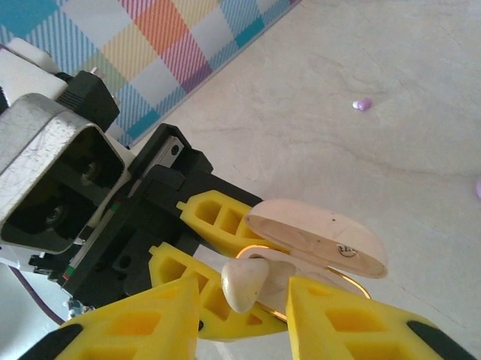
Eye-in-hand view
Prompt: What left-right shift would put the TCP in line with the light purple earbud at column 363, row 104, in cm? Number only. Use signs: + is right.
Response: 19.2

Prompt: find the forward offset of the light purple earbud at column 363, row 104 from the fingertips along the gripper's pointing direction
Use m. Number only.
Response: 0.394

